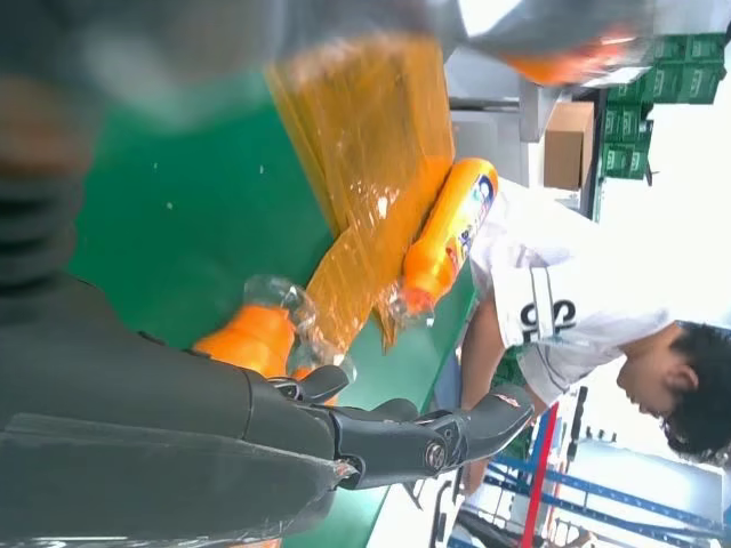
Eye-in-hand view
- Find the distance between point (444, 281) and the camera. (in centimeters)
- Approximately 64.3 centimeters.
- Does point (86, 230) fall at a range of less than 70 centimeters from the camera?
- Yes.
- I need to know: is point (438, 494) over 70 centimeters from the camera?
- Yes.
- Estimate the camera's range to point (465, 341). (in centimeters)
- Approximately 100.0 centimeters.
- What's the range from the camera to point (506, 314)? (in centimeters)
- Approximately 93.0 centimeters.
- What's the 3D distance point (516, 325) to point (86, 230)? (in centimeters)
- Approximately 78.7 centimeters.
